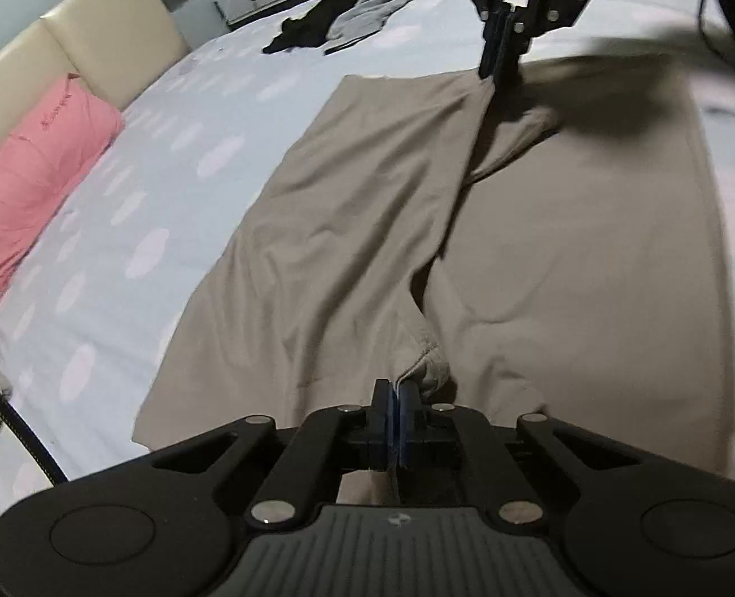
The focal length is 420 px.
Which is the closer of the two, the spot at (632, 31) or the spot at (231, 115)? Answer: spot at (632, 31)
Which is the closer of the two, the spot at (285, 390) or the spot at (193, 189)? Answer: spot at (285, 390)
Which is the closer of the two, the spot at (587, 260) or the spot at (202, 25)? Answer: spot at (587, 260)
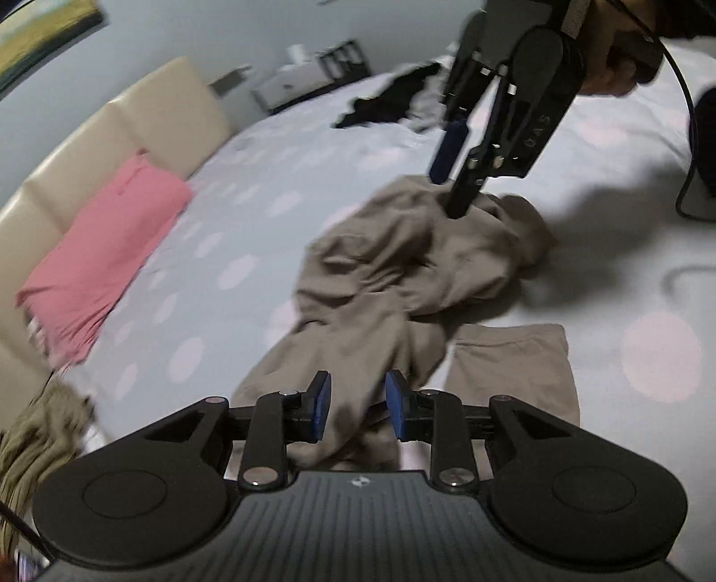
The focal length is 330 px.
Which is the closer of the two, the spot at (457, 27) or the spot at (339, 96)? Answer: spot at (339, 96)
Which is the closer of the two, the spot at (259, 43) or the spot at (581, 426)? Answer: spot at (581, 426)
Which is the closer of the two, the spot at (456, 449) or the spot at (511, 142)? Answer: spot at (456, 449)
